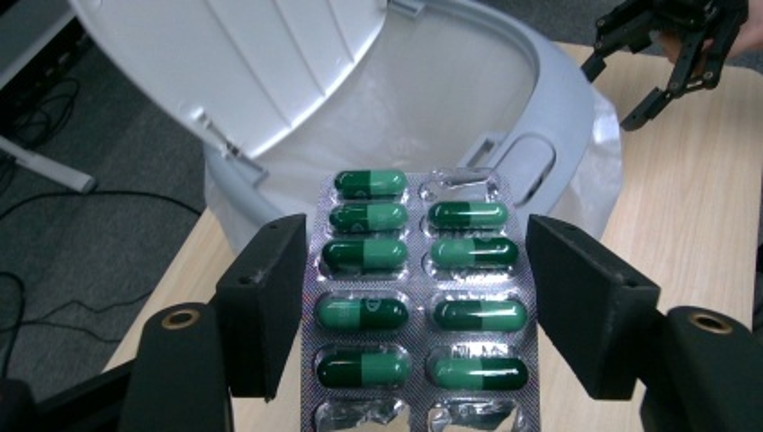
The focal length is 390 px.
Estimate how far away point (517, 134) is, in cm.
19.1
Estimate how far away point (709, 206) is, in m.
0.40
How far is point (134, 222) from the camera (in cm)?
143.9
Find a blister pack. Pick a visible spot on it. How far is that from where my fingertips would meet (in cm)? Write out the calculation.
Where the fingertips would meet: at (414, 242), depth ≈ 11.4 cm
Blister pack: at (420, 317), depth ≈ 8.4 cm
Forward = object depth − fingertip depth = 8.4 − 11.4 = -3.0 cm
Right of the fingertips ≈ -0.1 cm
Down from the fingertips ≈ 1.4 cm
Straight-line distance = √(forward² + right² + down²) = √((-3.0)² + (-0.1)² + 1.4²) = 3.3 cm
